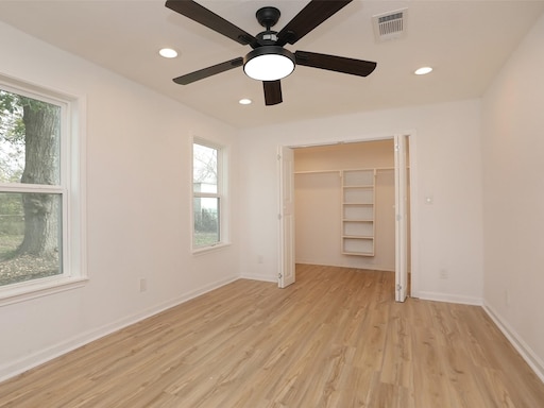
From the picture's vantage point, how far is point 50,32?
2130 millimetres

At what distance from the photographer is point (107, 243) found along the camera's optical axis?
2.73 m

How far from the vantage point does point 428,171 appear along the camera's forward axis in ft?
13.3

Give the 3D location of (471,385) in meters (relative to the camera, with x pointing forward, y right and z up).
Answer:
(2.13, 1.32, -1.21)

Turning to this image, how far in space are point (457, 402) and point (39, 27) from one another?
149 inches

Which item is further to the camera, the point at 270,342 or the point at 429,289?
the point at 429,289

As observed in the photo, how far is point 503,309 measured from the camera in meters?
3.08

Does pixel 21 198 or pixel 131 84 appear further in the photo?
pixel 131 84

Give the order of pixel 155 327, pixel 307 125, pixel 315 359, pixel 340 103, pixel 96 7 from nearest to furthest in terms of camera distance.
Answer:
pixel 96 7
pixel 315 359
pixel 155 327
pixel 340 103
pixel 307 125

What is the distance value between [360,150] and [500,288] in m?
3.35

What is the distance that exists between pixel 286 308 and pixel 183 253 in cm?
143

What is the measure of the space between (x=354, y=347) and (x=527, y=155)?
204 cm

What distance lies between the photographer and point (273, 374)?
2.18 meters

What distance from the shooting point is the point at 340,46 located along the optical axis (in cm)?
250

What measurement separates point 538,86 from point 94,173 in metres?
3.57

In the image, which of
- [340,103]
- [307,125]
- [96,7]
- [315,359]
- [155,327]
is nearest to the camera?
[96,7]

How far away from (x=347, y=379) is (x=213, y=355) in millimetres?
1038

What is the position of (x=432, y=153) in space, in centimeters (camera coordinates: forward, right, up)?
(404, 203, 65)

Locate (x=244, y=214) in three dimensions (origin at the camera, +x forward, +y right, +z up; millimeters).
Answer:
(5064, -475, -169)

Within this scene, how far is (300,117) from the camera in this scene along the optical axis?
14.7ft

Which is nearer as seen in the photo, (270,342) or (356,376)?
(356,376)

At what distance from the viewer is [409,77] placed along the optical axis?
3.16m

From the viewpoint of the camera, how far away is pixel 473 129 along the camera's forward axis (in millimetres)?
3884
